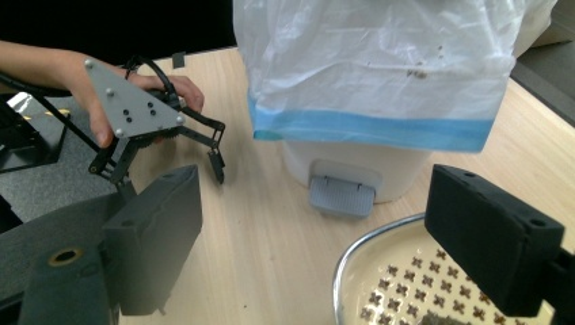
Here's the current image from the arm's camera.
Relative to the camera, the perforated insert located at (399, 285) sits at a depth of nineteen centimetres.
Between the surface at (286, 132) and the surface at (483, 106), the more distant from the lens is the surface at (286, 132).
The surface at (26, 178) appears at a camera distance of one hundred eighteen centimetres.
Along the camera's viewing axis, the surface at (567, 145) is thirty-nine centimetres out.
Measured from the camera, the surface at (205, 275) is twenty-nine centimetres away.
